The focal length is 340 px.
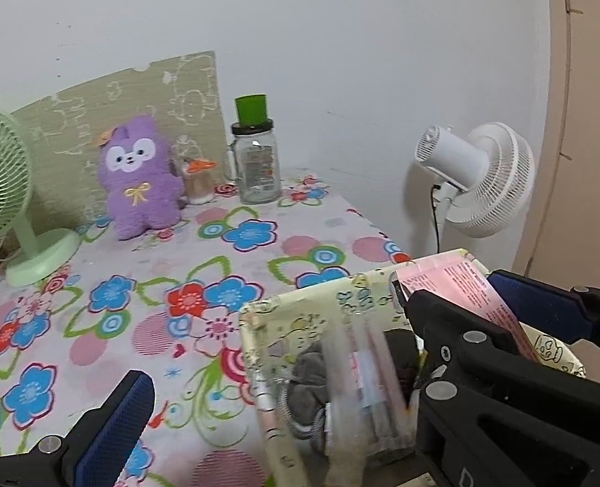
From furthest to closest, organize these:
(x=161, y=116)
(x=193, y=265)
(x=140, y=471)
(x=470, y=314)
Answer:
1. (x=161, y=116)
2. (x=193, y=265)
3. (x=140, y=471)
4. (x=470, y=314)

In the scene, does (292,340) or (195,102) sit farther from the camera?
(195,102)

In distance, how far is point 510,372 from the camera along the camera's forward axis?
0.203 ft

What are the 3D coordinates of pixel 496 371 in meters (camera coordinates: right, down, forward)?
(0.046, 0.028, 0.065)

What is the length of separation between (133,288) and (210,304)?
0.12 metres

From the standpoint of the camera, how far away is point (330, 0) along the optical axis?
0.57 m

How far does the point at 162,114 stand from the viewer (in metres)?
0.58

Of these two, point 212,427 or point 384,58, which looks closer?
point 212,427

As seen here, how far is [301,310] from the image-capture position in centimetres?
23.3

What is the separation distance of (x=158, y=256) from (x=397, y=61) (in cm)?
65.7

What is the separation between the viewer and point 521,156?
0.59 meters

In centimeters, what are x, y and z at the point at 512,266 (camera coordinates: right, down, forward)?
(87.7, 7.0, 119.8)

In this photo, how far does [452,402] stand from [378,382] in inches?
5.32

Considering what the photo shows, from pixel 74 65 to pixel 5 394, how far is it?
1.824 feet

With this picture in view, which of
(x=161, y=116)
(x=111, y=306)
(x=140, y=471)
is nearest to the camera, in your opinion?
(x=140, y=471)

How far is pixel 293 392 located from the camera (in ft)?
0.70

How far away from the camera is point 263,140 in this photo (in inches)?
21.08

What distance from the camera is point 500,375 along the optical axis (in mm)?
63

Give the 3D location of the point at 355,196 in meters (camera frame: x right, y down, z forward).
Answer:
(0.136, -0.116, 0.825)

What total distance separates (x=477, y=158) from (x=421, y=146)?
13.1cm

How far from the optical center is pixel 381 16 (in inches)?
24.38

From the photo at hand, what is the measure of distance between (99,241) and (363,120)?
0.61m

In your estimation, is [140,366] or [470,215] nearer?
[140,366]
